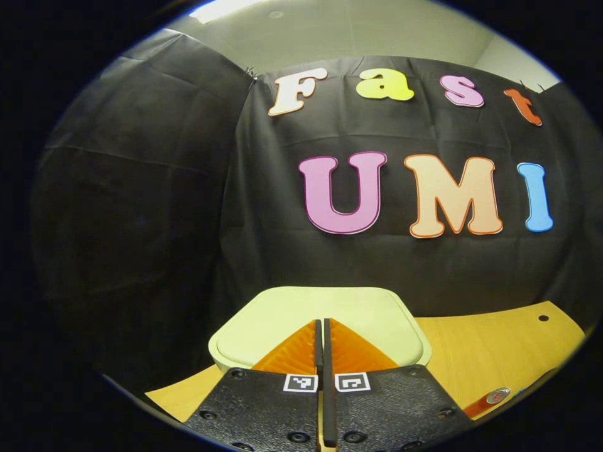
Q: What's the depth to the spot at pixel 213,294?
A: About 73.6 centimetres
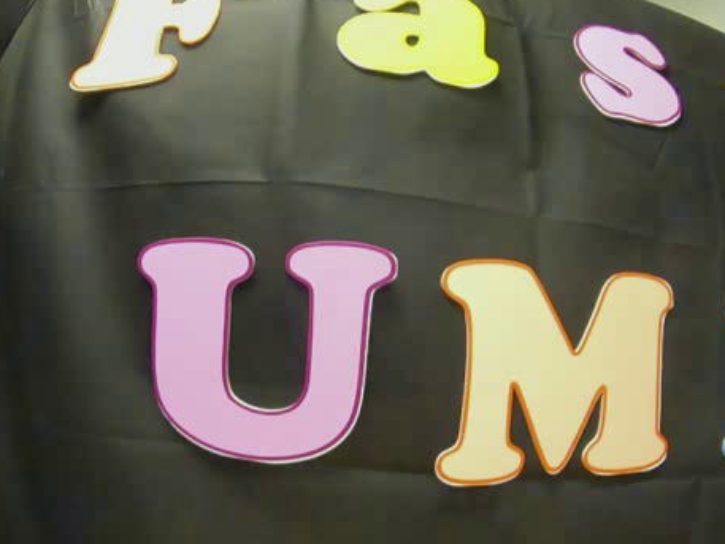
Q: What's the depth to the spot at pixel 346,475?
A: About 56.7 centimetres
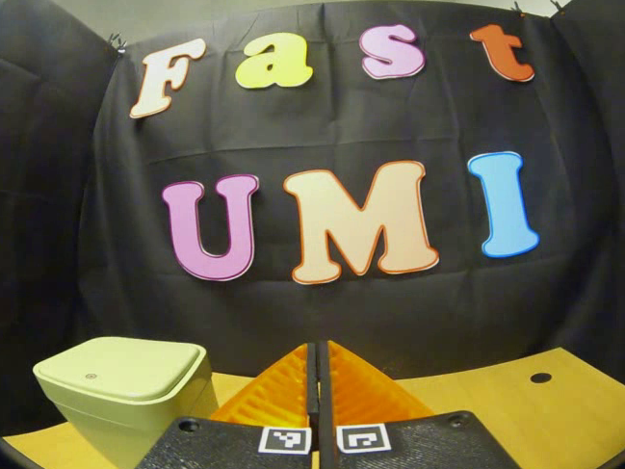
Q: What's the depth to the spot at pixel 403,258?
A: About 68.9 centimetres
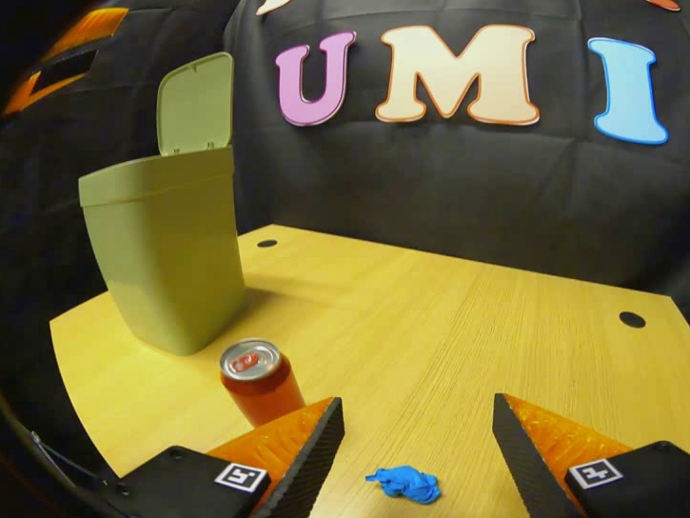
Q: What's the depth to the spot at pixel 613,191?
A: About 42.6 centimetres
